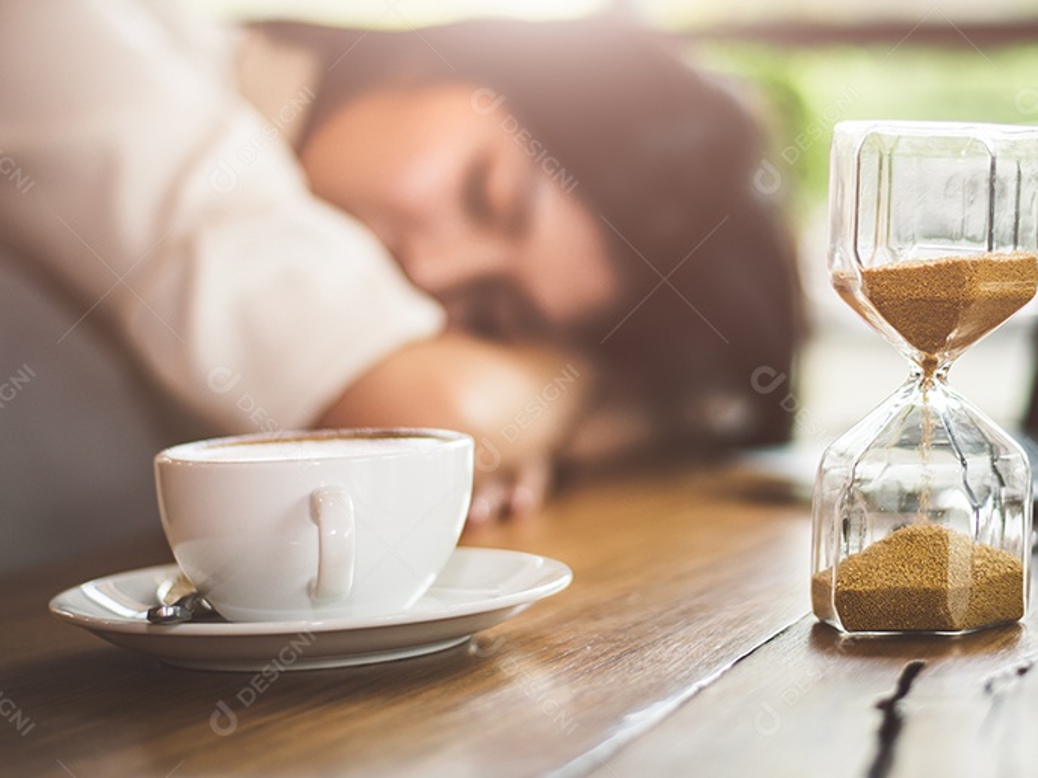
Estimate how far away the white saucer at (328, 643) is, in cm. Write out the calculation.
Edge pixels: (50, 613), (573, 580)
Actual size across the view ≈ 22.1 cm
Apparent size = √((573 - 50)² + (613 - 580)²) = 524 px
Focal length ≈ 1510 px
Depth = focal length · actual size / apparent size = 1510 · 22.1 / 524 = 63.7 cm
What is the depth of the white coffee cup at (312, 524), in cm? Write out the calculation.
Edge pixels: (161, 526), (470, 508)
Actual size across the view ≈ 13.2 cm
Apparent size = √((470 - 161)² + (526 - 508)²) = 310 px
Depth = focal length · actual size / apparent size = 1510 · 13.2 / 310 = 64.3 cm
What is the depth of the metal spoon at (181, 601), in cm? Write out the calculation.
Edge pixels: (144, 616), (218, 616)
Actual size across the view ≈ 3.3 cm
Apparent size = 218 - 144 = 74 px
Depth = focal length · actual size / apparent size = 1510 · 3.3 / 74 = 67.3 cm
